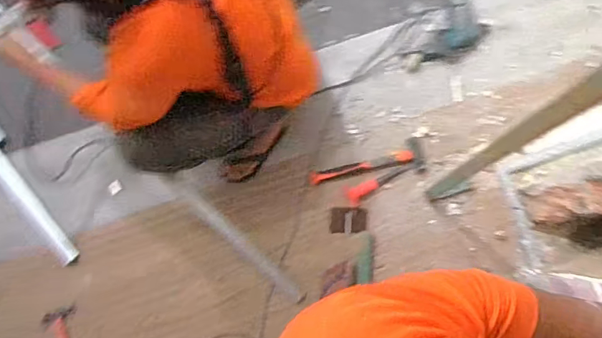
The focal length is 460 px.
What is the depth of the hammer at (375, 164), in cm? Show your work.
Edge pixels: (312, 173), (423, 152)
True size across the view ≈ 36.8 cm
Size in pixels = sqrt((423 - 312)^2 + (173 - 152)^2) = 113 px
Depth = focal length * true size / size in pixels = 460 * 36.8 / 113 = 149.8 cm
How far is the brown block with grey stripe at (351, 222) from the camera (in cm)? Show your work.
Edge pixels: (328, 220), (368, 220)
True size across the view ≈ 12.8 cm
Size in pixels = 368 - 328 = 40 px
Depth = focal length * true size / size in pixels = 460 * 12.8 / 40 = 147.2 cm
